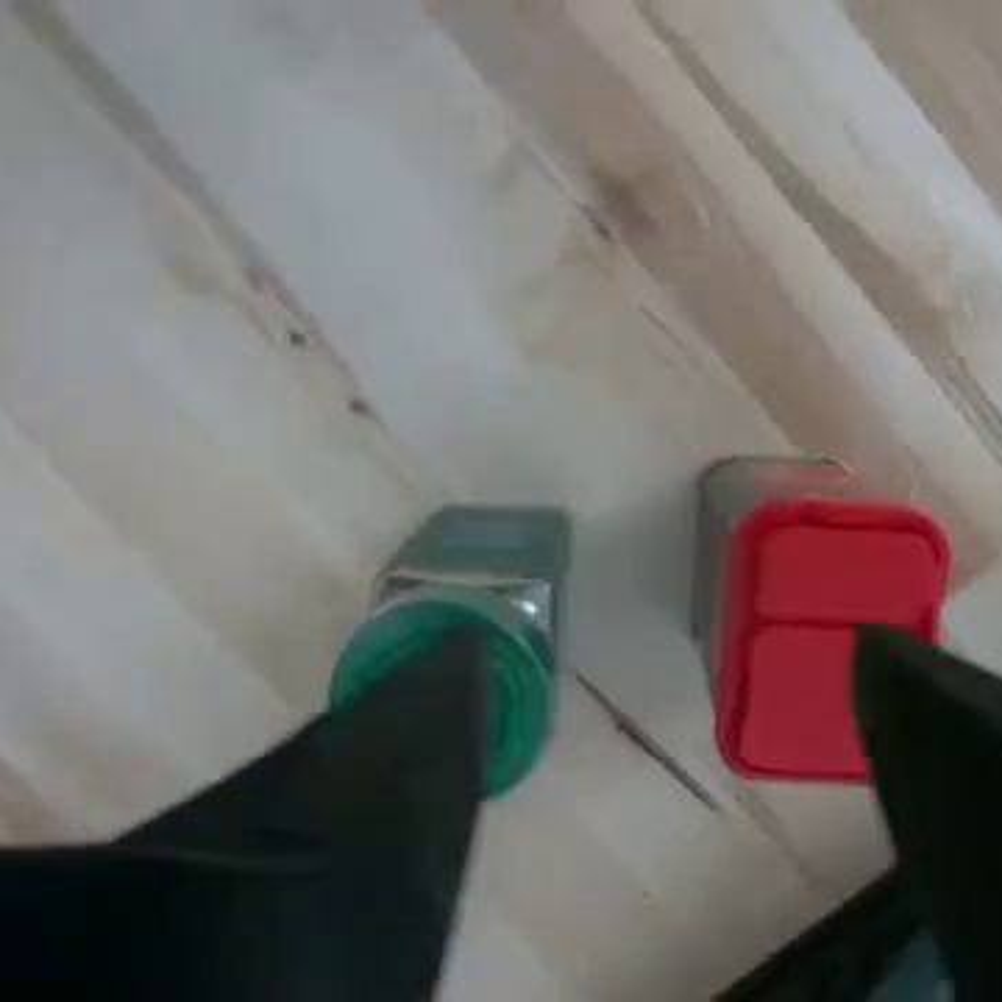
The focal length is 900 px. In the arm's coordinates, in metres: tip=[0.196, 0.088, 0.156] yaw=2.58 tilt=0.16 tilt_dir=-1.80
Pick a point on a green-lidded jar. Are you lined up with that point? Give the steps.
Green-lidded jar: at (474, 574)
Where the gripper would land: (660, 454)
Error right in the image: about -0.042 m
Error up in the image: about -0.016 m
Image right, in the arm's axes = (cos(yaw), sin(yaw)) = (cos(2.58), sin(2.58)) = (-0.846, 0.533)
Image up, in the arm's axes = (-sin(yaw), cos(yaw)) = (-0.533, -0.846)
Move = error right * image right + error up * image up = -0.042 * (-0.846, 0.533) + (-0.016) * (-0.533, -0.846) = (0.044, -0.009) m
New position = tip + move = (0.196, 0.088) + (0.044, -0.009) = (0.240, 0.079) m
Distance to move = sqrt(0.044^2 + (-0.009)^2) = 0.045 m
Lined up (within 0.02 m)? 0.045 >= 0.02, so no
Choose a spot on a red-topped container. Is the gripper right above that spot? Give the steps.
Red-topped container: at (819, 560)
Where the gripper would land: (660, 454)
Error right in the image: about 0.033 m
Error up in the image: about -0.011 m
Image right, in the arm's axes = (cos(yaw), sin(yaw)) = (cos(2.58), sin(2.58)) = (-0.846, 0.533)
Image up, in the arm's axes = (-sin(yaw), cos(yaw)) = (-0.533, -0.846)
Move = error right * image right + error up * image up = 0.033 * (-0.846, 0.533) + (-0.011) * (-0.533, -0.846) = (-0.022, 0.027) m
New position = tip + move = (0.196, 0.088) + (-0.022, 0.027) = (0.174, 0.115) m
Distance to move = sqrt((-0.022)^2 + 0.027^2) = 0.035 m
Lined up (within 0.02 m)? 0.035 >= 0.02, so no
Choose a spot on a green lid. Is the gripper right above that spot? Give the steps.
Green lid: at (516, 725)
Where the gripper would land: (660, 454)
Error right in the image: about -0.029 m
Error up in the image: about -0.038 m
Image right, in the arm's axes = (cos(yaw), sin(yaw)) = (cos(2.58), sin(2.58)) = (-0.846, 0.533)
Image up, in the arm's axes = (-sin(yaw), cos(yaw)) = (-0.533, -0.846)
Move = error right * image right + error up * image up = -0.029 * (-0.846, 0.533) + (-0.038) * (-0.533, -0.846) = (0.045, 0.017) m
New position = tip + move = (0.196, 0.088) + (0.045, 0.017) = (0.241, 0.105) m
Distance to move = sqrt(0.045^2 + 0.017^2) = 0.048 m
Lined up (within 0.02 m)? 0.048 >= 0.02, so no
